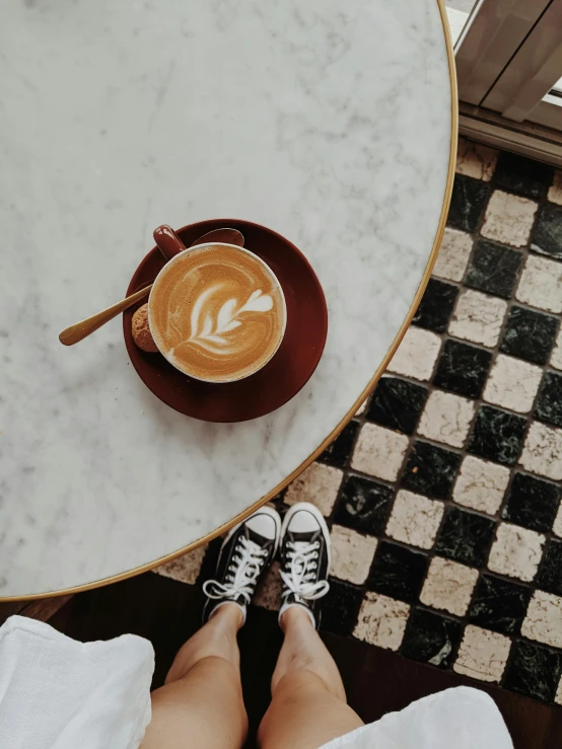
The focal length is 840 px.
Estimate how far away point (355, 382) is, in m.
0.643
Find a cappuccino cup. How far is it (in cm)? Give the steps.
Position in the image: (217, 312)
Edges: (172, 257), (261, 368)
Apparent span = √((261 − 172)² + (368 − 257)²) = 142 px
Real span ≈ 9.8 cm
Depth = focal length × real span ÷ apparent span = 840 × 9.8 ÷ 142 = 58.0 cm
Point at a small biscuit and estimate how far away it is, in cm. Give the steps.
Position in the image: (143, 330)
Edges: (138, 308), (147, 351)
Apparent span = √((147 − 138)² + (351 − 308)²) = 44 px
Real span ≈ 3.2 cm
Depth = focal length × real span ÷ apparent span = 840 × 3.2 ÷ 44 = 61.1 cm
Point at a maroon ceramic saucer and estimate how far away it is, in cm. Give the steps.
Position in the image: (281, 363)
Edges: (178, 409), (305, 259)
Apparent span = √((305 − 178)² + (409 − 259)²) = 197 px
Real span ≈ 14.6 cm
Depth = focal length × real span ÷ apparent span = 840 × 14.6 ÷ 197 = 62.3 cm
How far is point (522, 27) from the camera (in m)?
0.850
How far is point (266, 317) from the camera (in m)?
0.586
